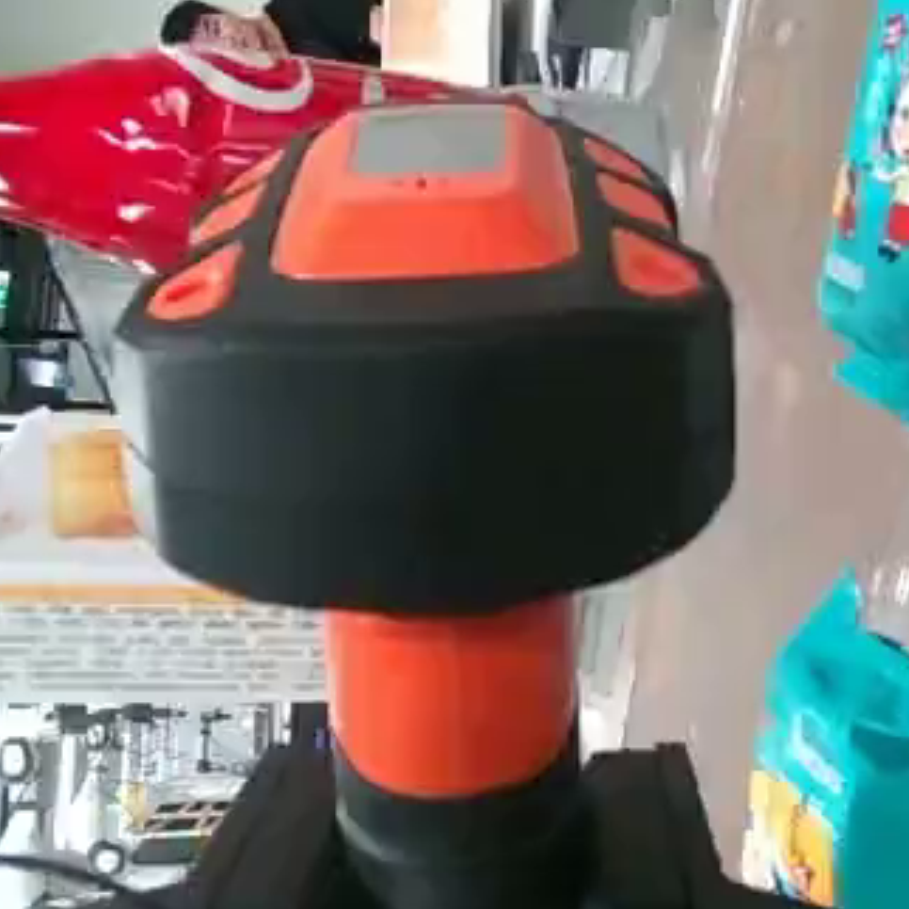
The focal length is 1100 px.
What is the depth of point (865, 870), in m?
0.21
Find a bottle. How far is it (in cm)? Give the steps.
Position in the image: (103, 153)
Opposite edges: (114, 57), (123, 255)
Apparent span = sqrt((123 - 114)^2 + (255 - 57)^2) = 198 px
Physical span: about 4.1 cm
Depth = focal length * physical span / apparent span = 1100 * 4.1 / 198 = 22.8 cm
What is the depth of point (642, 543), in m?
0.09
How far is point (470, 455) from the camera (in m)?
0.08
